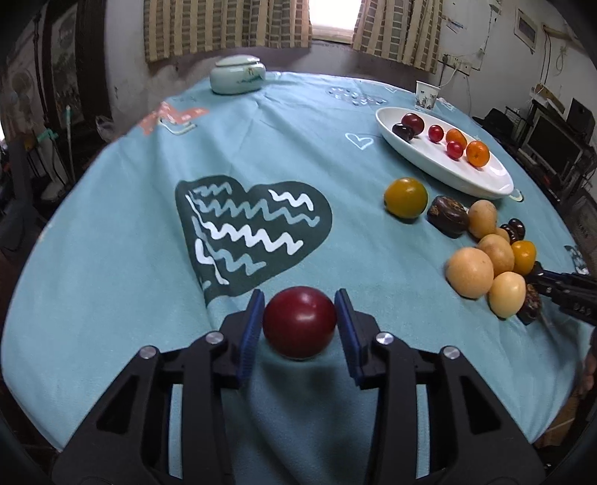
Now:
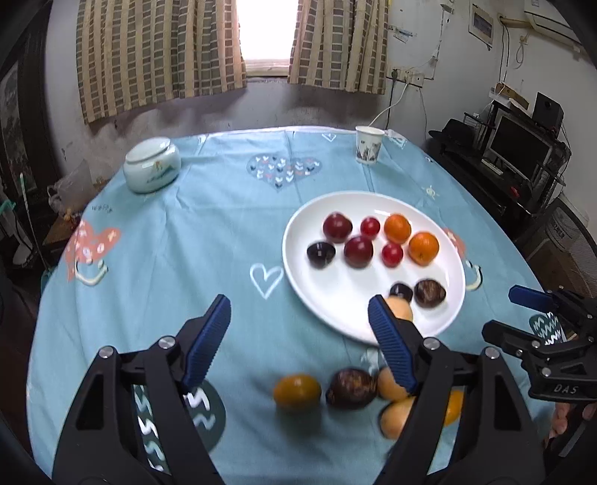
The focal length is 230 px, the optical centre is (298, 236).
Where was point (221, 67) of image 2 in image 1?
[291, 25]
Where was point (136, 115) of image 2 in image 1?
[200, 60]
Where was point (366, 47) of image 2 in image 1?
[422, 29]
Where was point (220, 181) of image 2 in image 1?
[304, 94]
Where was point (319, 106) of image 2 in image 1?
[375, 76]
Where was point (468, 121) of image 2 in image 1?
[509, 114]
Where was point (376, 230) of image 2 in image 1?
[440, 135]
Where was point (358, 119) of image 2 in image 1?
hidden
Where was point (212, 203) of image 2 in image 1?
[301, 102]
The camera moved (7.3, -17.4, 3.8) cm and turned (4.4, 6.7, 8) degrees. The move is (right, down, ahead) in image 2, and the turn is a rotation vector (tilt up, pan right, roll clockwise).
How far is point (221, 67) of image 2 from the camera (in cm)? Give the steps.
In image 1: (291, 25)
Lens distortion: too large to triangulate
Estimated depth: about 71.5 cm
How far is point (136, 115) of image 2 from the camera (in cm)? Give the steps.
In image 1: (200, 60)
Lens distortion: too large to triangulate
Estimated depth: about 82.3 cm
